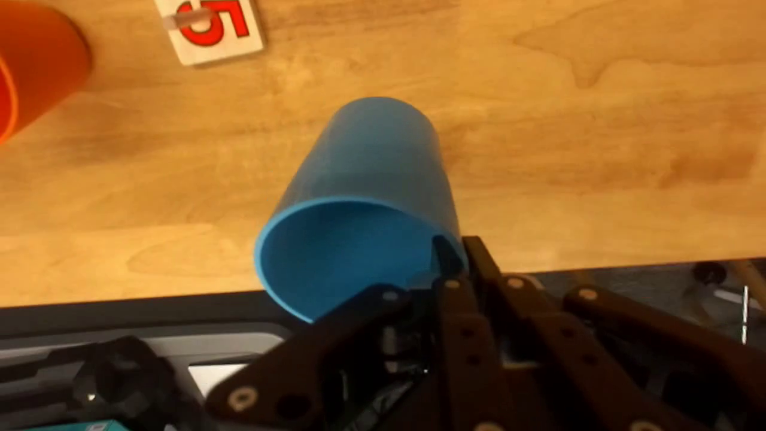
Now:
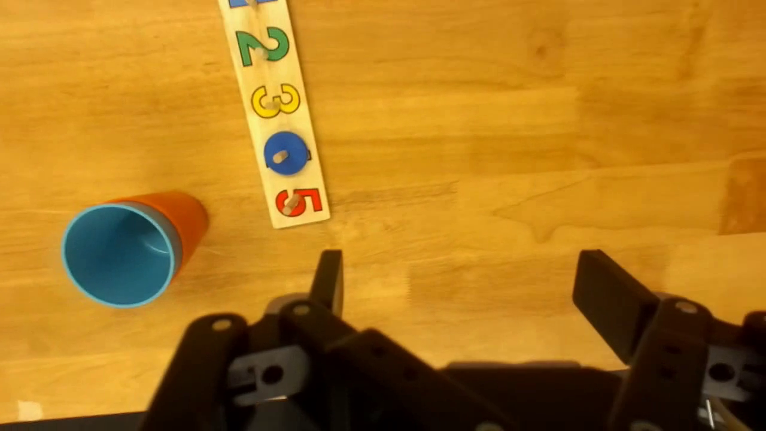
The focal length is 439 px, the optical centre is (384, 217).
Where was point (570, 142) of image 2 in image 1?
out of view
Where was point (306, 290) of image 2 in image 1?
[249, 158]
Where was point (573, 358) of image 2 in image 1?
[611, 251]
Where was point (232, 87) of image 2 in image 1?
out of view
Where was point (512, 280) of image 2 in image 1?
[535, 145]
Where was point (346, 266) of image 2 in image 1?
[298, 125]
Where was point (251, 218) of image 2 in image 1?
[151, 51]
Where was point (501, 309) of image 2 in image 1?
[516, 185]
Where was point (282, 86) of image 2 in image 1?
out of view
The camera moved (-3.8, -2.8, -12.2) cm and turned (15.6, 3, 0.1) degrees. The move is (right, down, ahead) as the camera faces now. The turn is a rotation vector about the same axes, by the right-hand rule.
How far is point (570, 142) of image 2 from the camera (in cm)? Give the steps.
In image 1: out of view, so can't triangulate
Depth ≈ 40.1 cm
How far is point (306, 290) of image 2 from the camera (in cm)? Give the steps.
In image 1: (249, 158)
Lens distortion: small
Corrected for the turn = (249, 158) rotated by (-15.6, -3, -0.1) degrees = (223, 279)
Parallax in x = 223 − 306 = -83 px
Pixels from centre = 223 − 384 = -161 px
Depth = (focal length × move right − pixels from centre × move ahead) / parallax = (439 × (-3.8) − (-161) × (-12.2)) / (-83) = (-1668.2 − 1964.2) / (-83) = -3632.4 / (-83) = 43.8 cm
